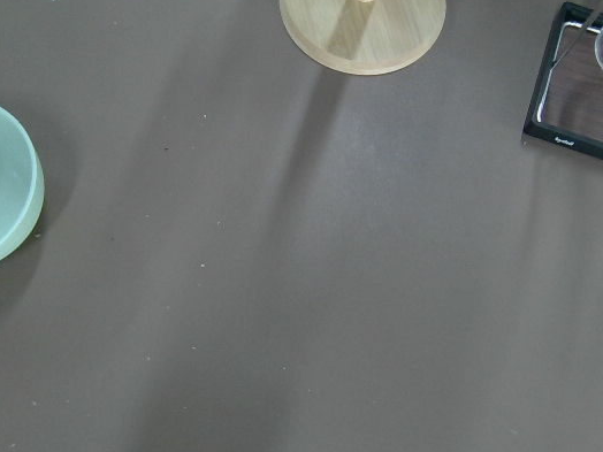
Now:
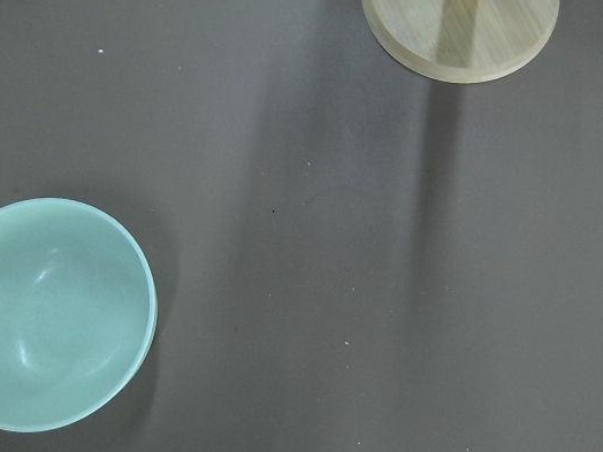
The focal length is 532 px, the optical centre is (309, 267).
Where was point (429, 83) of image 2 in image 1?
[320, 68]
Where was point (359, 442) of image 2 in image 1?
[195, 347]
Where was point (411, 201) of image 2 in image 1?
[283, 160]
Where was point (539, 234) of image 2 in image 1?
[385, 204]
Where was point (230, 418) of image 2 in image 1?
[90, 310]
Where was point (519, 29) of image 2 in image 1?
[403, 36]
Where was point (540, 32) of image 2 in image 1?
[419, 41]
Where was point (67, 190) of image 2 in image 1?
out of view
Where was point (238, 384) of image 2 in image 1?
[103, 284]
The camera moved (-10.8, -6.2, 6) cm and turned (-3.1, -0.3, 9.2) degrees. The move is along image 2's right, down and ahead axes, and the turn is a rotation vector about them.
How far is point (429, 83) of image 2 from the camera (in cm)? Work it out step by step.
In image 1: (320, 68)
Lens distortion: small
Without the rotation = (320, 68) rotated by (3.1, 0.3, -9.2) degrees = (288, 35)
Disparity in x = 288 - 429 = -141 px
Pixels from centre = 288 - 309 = -21 px
Depth = (focal length * move right - pixels from centre * move ahead) / disparity = (532 * (-10.8) - (-21) * 6) / (-141) = (-5745.6 - (-126)) / (-141) = -5619.6 / (-141) = 39.9 cm
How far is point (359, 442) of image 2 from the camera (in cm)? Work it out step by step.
In image 1: (195, 347)
Lens distortion: small
Without the rotation = (195, 347) rotated by (3.1, 0.3, -9.2) degrees = (211, 335)
Disparity in x = 211 - 359 = -148 px
Pixels from centre = 211 - 309 = -98 px
Depth = (focal length * move right - pixels from centre * move ahead) / disparity = (532 * (-10.8) - (-98) * 6) / (-148) = (-5745.6 - (-588)) / (-148) = -5157.6 / (-148) = 34.8 cm
